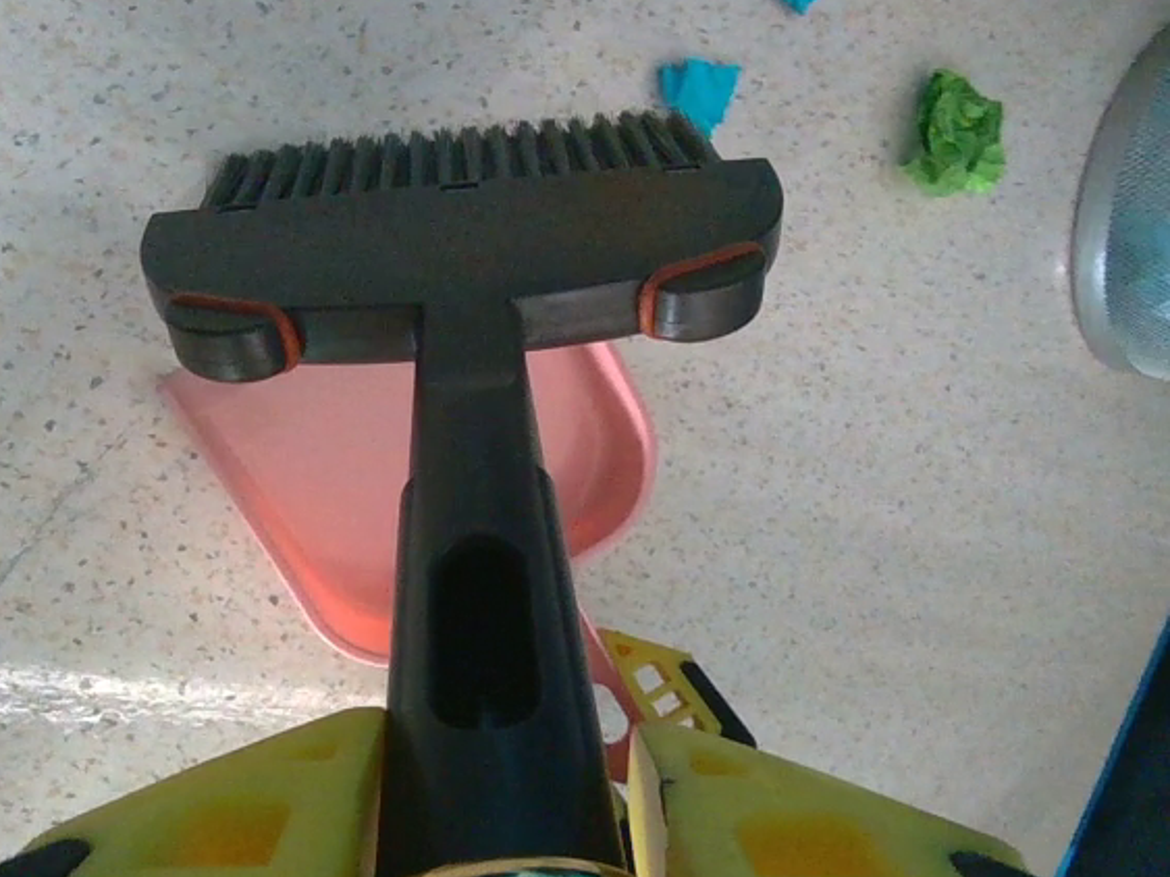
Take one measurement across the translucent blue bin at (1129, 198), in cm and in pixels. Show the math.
Actual size ≈ 16.5 cm
Edge pixels: (1119, 84), (1119, 368)
Size in the image = 368 - 84 = 284 px
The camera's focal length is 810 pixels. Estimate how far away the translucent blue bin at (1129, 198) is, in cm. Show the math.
Distance from the camera = focal length × actual size / size in the image = 810 × 16.5 / 284 = 47.1 cm
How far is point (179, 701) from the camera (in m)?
0.287
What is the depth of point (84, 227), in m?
0.236
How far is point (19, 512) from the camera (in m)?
0.248
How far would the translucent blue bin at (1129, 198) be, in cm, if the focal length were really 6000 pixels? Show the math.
Distance from the camera = focal length × actual size / size in the image = 6000 × 16.5 / 284 = 348.6 cm
